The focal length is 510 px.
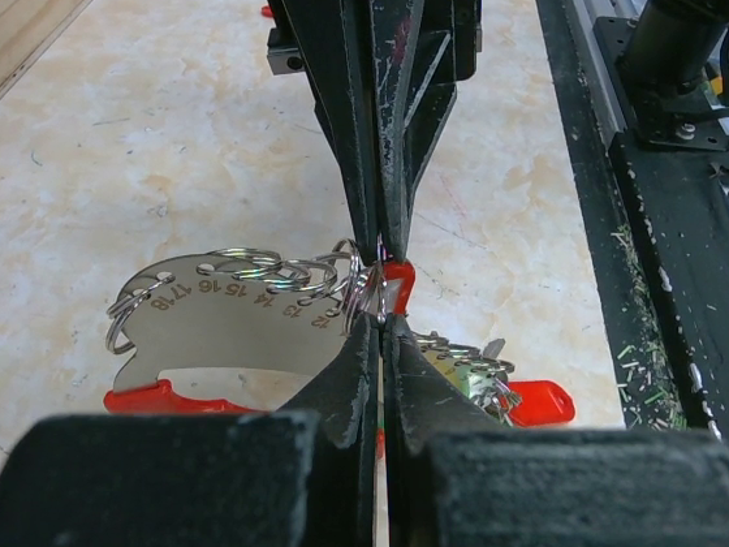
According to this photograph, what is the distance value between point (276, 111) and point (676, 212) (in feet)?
0.949

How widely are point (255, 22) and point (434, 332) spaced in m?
0.349

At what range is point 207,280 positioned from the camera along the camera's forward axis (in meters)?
0.140

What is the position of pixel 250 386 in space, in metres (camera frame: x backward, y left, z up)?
(-0.246, 0.054, -0.054)

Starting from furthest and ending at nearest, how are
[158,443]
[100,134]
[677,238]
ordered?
[100,134] > [677,238] > [158,443]

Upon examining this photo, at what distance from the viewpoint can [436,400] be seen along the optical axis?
0.085 meters

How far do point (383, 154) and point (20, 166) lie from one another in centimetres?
30.0

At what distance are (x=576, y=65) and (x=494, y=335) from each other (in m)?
0.335

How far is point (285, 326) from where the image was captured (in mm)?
146

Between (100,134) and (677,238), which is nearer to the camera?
(677,238)

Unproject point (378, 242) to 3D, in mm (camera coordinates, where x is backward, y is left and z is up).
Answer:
(-144, -4, 9)

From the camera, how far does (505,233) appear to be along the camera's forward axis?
12.38 inches

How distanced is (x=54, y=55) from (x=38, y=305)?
25.2 cm

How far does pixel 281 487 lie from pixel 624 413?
0.277 metres

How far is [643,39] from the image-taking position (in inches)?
15.43

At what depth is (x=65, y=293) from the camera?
0.893 feet

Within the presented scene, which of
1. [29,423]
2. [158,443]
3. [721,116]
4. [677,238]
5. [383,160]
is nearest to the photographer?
[158,443]

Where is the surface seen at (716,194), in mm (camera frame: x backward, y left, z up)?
(-339, -243, 54)

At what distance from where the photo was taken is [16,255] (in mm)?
286

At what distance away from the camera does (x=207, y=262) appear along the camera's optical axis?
5.43 inches

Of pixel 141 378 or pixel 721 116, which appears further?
pixel 721 116

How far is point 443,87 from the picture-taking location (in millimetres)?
177
